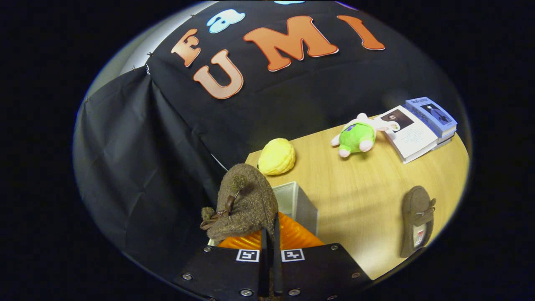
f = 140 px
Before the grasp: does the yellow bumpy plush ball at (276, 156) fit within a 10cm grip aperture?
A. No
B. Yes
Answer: A. No
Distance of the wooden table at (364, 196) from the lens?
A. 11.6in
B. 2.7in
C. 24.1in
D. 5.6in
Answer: A. 11.6in
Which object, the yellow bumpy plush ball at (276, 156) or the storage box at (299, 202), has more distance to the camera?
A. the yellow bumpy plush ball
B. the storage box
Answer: A. the yellow bumpy plush ball
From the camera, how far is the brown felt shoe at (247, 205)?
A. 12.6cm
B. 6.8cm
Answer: A. 12.6cm
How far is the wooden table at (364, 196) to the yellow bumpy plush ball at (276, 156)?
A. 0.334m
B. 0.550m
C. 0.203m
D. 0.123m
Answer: A. 0.334m
